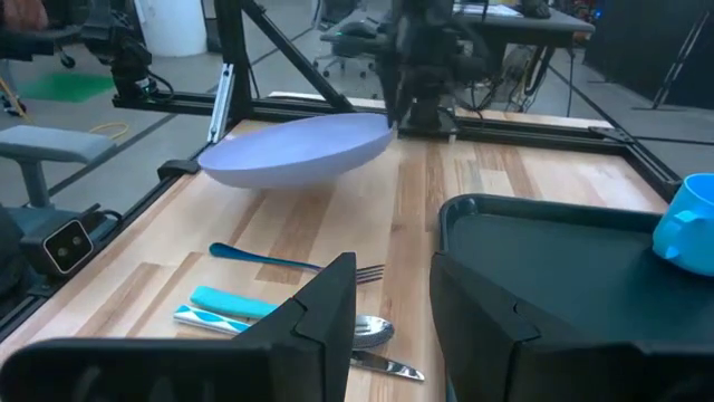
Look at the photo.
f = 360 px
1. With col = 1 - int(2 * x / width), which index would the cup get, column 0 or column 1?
column 0
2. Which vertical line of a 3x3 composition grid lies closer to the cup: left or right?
right
